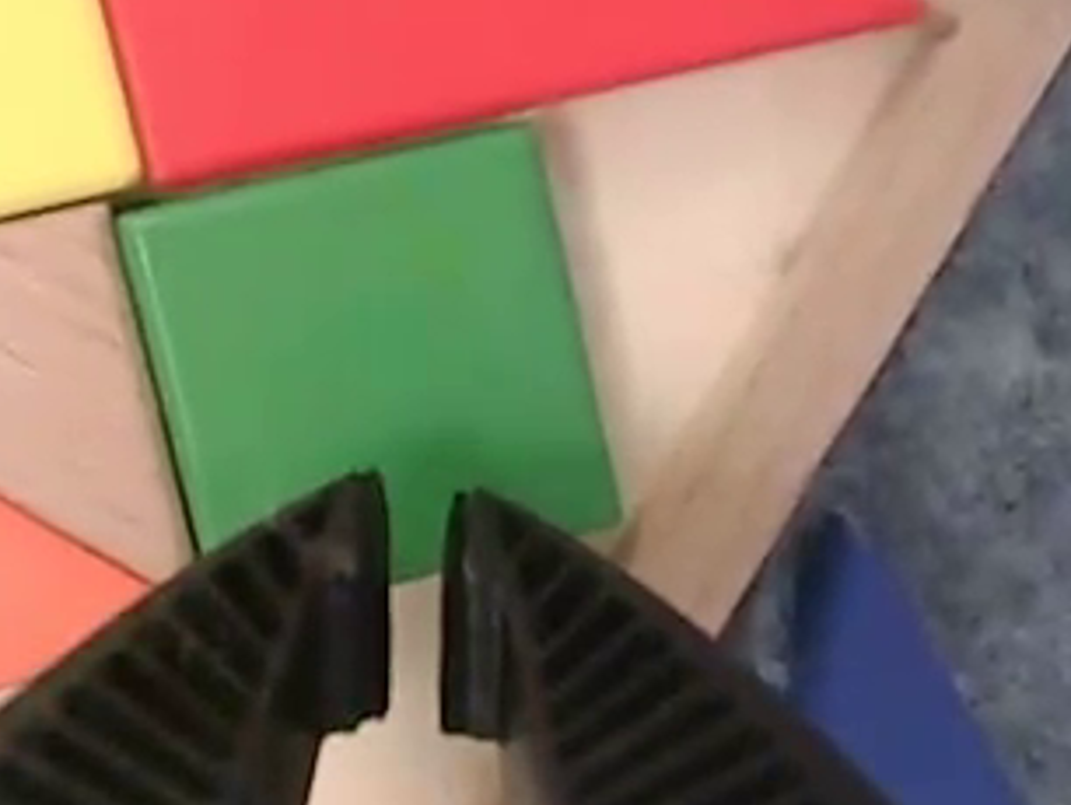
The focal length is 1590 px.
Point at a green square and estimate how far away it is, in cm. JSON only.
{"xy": [372, 337], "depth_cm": 13.0}
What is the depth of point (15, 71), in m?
0.125
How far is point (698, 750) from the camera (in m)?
0.095
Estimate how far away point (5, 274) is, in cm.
12.7
